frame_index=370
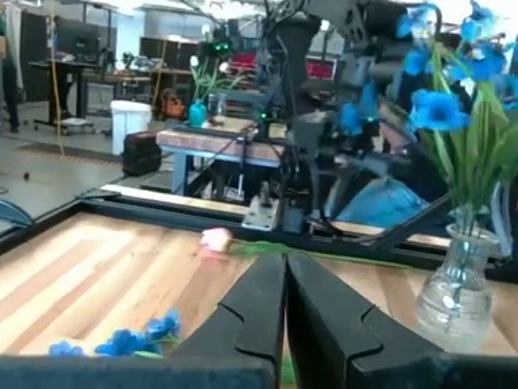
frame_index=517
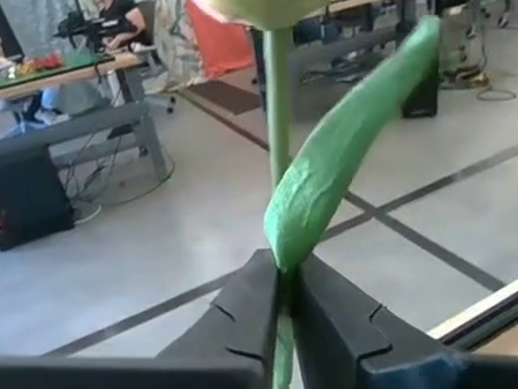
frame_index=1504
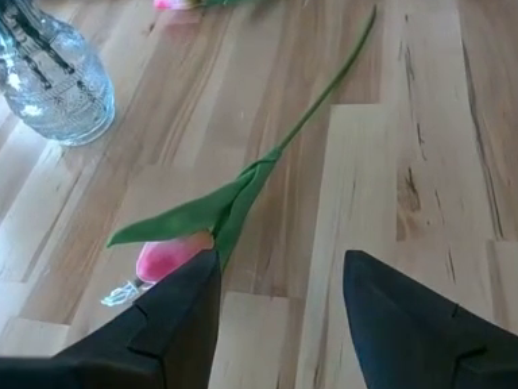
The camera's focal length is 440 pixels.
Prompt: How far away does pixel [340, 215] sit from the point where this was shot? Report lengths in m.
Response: 0.26 m

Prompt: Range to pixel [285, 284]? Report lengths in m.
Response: 0.24 m

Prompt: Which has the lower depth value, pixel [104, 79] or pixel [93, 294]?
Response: pixel [93, 294]

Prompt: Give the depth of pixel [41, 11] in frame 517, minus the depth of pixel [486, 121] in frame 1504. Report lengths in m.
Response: 3.29 m

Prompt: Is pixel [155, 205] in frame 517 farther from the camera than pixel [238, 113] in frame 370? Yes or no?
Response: yes

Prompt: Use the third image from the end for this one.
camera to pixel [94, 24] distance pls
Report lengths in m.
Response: 4.88 m

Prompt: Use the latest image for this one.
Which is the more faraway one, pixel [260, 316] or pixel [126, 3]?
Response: pixel [126, 3]

